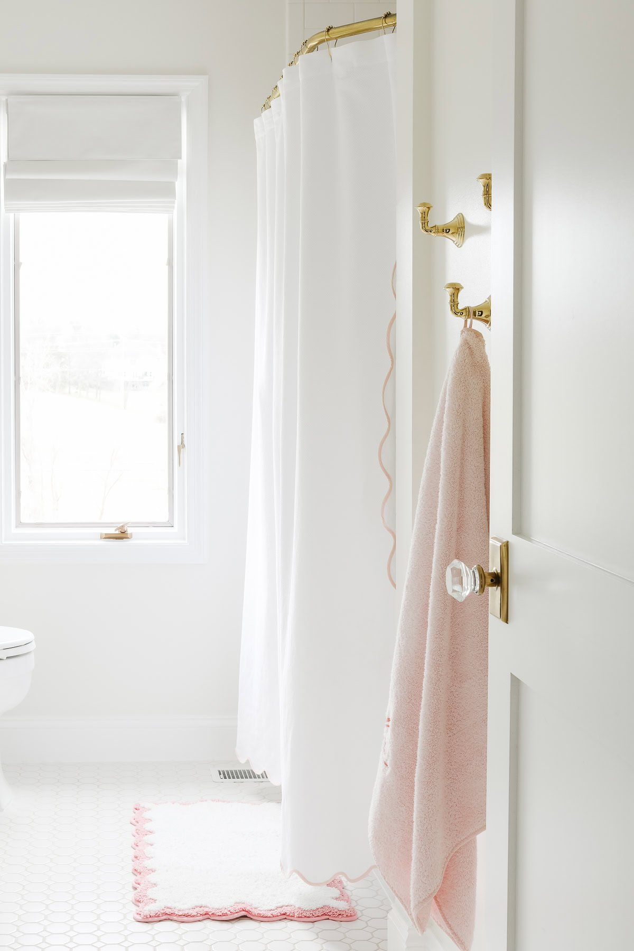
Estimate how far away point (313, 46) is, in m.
2.027
